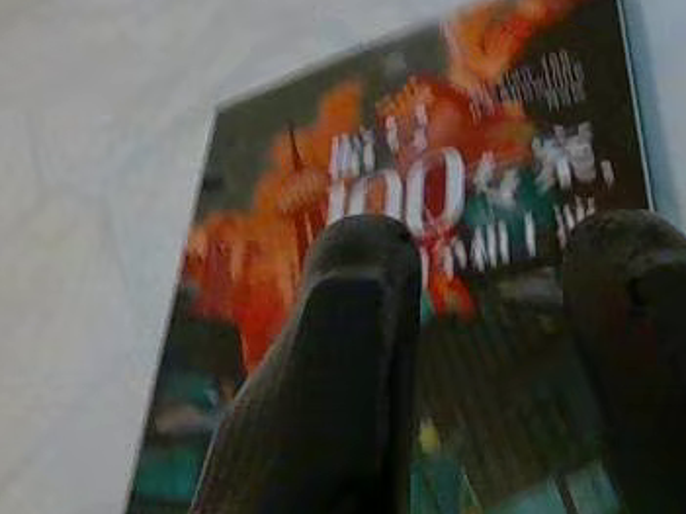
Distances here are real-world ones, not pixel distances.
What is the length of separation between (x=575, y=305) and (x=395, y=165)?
0.126 m

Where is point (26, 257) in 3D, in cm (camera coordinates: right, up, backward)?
(-11.9, 0.1, -31.4)

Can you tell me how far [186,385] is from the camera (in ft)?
0.718

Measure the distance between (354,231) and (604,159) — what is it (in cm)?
9.1

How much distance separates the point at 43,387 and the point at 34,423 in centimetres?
1.1

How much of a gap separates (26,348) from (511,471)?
190mm

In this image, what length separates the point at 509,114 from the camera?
19.7cm

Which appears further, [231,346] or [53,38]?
[53,38]

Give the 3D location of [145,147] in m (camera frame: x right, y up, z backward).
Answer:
(-0.074, 0.042, -0.309)

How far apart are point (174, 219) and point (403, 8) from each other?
105 millimetres

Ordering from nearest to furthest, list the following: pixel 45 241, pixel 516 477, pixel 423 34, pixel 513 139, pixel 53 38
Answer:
1. pixel 516 477
2. pixel 513 139
3. pixel 423 34
4. pixel 45 241
5. pixel 53 38

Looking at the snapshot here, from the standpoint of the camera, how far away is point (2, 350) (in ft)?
0.943

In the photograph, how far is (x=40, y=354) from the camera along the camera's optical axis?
0.896ft

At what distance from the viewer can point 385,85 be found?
0.764 feet

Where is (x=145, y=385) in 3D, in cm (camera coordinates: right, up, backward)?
(-5.5, -3.6, -23.4)

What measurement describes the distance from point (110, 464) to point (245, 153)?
0.100 meters

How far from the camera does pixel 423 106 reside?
218 mm

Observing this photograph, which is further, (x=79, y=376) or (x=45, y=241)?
(x=45, y=241)

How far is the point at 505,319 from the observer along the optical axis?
168 millimetres

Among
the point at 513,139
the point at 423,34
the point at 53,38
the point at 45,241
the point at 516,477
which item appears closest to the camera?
the point at 516,477

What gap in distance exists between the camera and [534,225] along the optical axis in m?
0.175

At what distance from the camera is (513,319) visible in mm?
166

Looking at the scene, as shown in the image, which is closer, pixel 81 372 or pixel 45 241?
pixel 81 372
